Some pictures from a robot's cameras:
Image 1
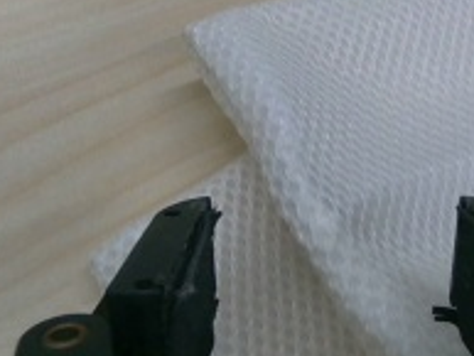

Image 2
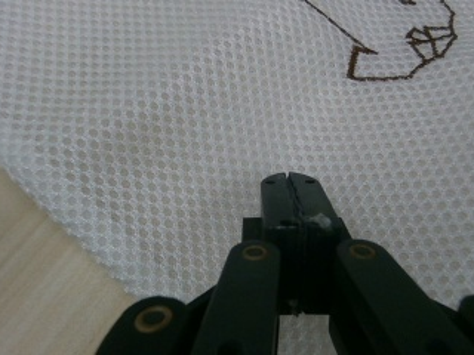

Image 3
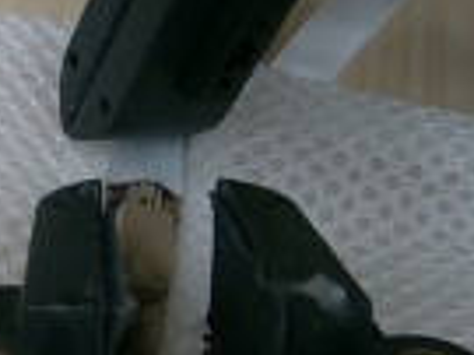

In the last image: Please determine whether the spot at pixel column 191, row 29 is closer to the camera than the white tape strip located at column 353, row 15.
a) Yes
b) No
a)
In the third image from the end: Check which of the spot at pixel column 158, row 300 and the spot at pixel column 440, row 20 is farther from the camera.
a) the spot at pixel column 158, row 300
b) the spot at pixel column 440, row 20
b)
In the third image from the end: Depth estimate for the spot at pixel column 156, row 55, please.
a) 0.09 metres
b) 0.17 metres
b)
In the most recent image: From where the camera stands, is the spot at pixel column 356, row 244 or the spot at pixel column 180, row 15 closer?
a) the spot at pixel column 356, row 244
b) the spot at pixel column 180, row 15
b)
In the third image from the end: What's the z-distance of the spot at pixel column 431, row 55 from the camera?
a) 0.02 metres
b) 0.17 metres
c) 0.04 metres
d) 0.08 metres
b)
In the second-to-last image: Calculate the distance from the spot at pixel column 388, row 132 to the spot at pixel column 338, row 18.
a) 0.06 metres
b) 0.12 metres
a)
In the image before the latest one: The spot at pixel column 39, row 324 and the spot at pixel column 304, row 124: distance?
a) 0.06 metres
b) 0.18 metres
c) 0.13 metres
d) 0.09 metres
c)
